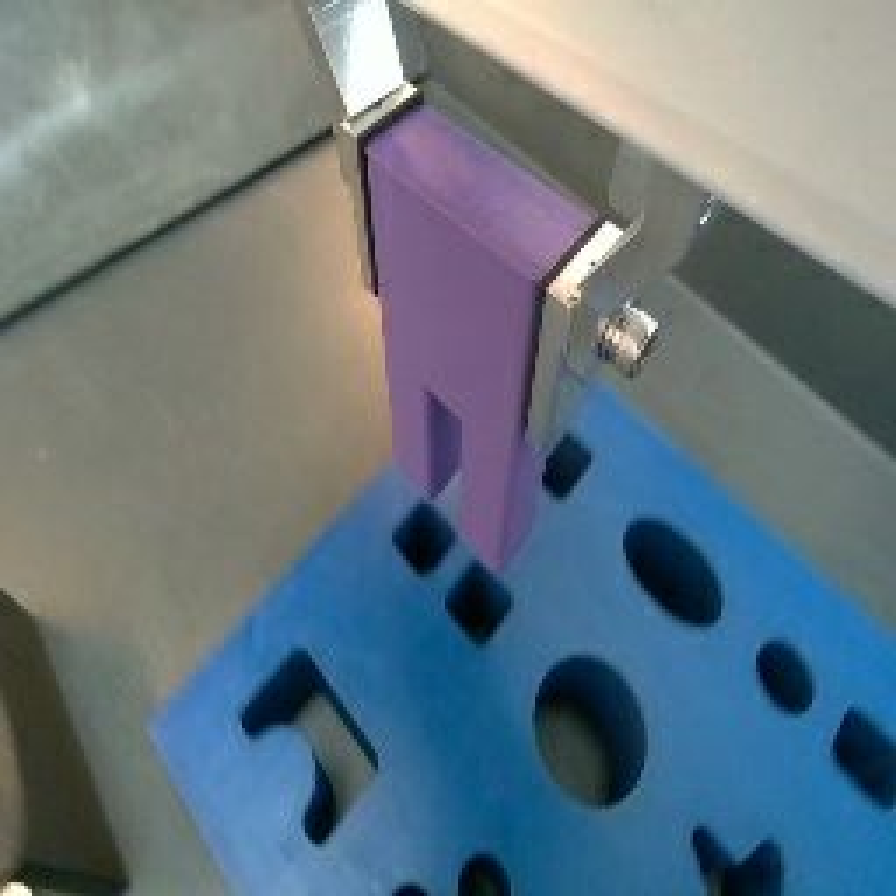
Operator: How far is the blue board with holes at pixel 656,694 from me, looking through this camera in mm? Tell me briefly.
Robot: The camera is 214 mm from the blue board with holes at pixel 656,694.
